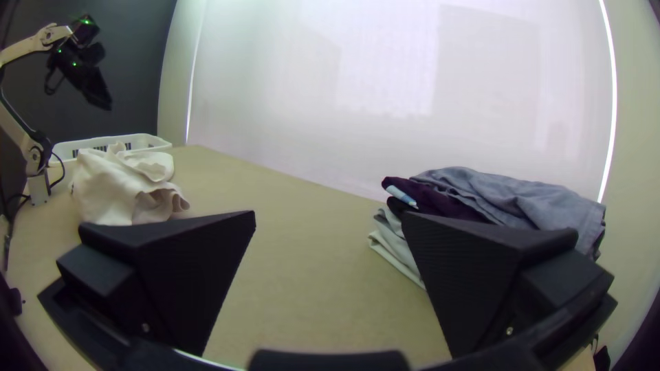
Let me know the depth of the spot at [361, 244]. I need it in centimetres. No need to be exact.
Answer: approx. 37 cm
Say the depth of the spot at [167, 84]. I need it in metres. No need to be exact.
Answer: approx. 1.30 m
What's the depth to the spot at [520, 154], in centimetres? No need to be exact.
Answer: approx. 50 cm
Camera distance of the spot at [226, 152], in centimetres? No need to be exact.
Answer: approx. 101 cm
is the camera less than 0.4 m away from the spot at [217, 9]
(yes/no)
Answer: no
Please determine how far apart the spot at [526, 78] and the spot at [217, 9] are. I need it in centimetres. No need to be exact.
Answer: approx. 140 cm
